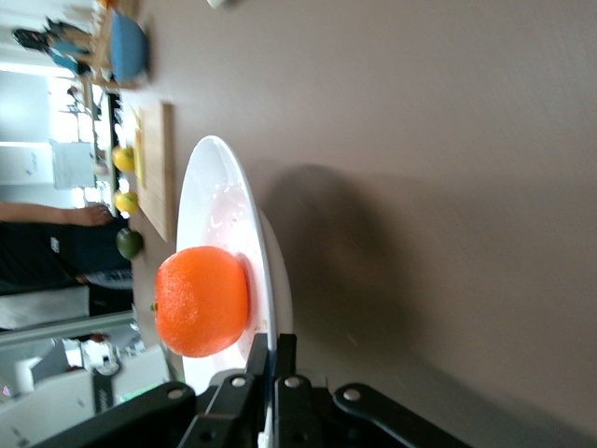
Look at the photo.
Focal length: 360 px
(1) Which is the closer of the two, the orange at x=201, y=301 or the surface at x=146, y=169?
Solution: orange at x=201, y=301
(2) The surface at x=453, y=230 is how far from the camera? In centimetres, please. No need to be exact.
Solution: 15
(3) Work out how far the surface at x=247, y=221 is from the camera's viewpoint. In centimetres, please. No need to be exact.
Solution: 23
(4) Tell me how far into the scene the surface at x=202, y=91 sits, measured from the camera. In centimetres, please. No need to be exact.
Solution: 44
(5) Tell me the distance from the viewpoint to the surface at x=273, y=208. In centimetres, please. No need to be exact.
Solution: 29
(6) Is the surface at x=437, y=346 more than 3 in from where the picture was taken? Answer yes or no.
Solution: yes
